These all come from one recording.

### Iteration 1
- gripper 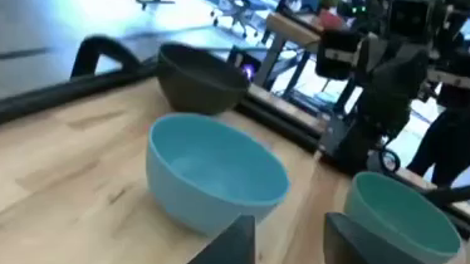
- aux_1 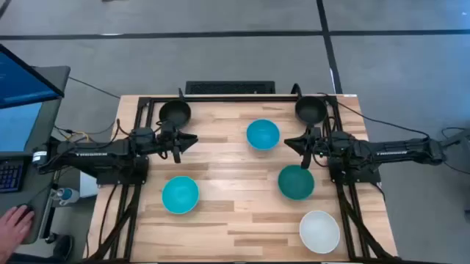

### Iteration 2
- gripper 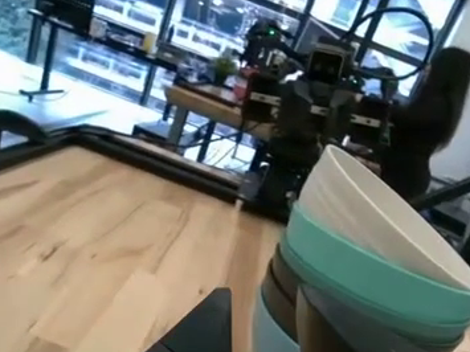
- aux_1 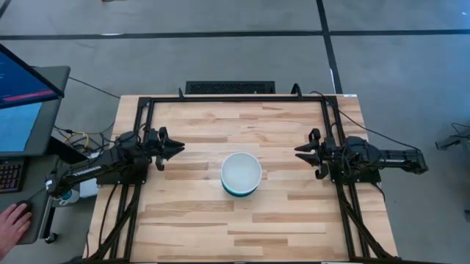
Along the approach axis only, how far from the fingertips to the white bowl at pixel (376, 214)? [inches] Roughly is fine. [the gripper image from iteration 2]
6
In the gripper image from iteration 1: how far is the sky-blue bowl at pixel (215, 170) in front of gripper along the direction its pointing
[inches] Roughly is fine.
13
